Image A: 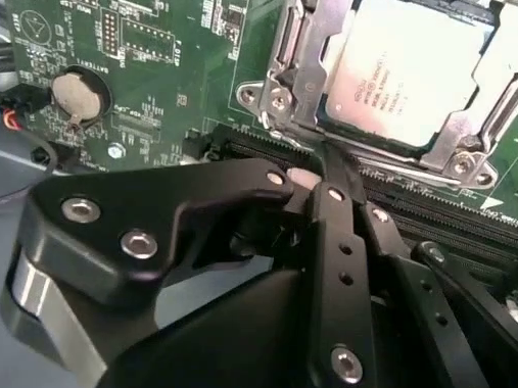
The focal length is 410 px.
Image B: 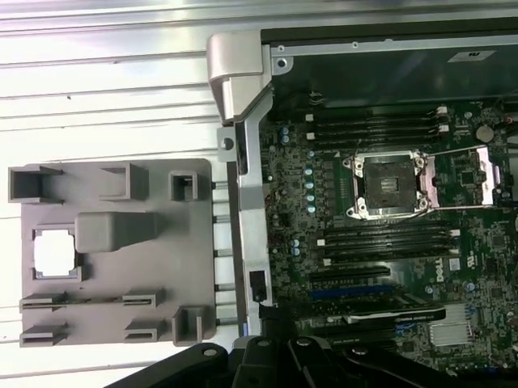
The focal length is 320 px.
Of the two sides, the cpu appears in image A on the right.
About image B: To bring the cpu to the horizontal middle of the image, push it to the right.
